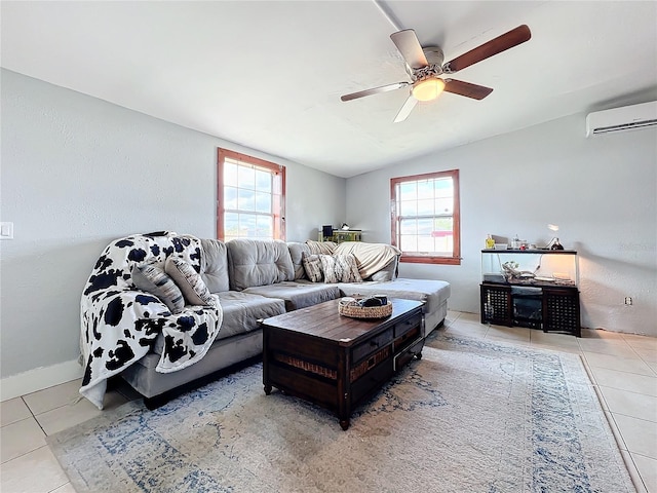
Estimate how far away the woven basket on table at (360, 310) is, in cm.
208.4
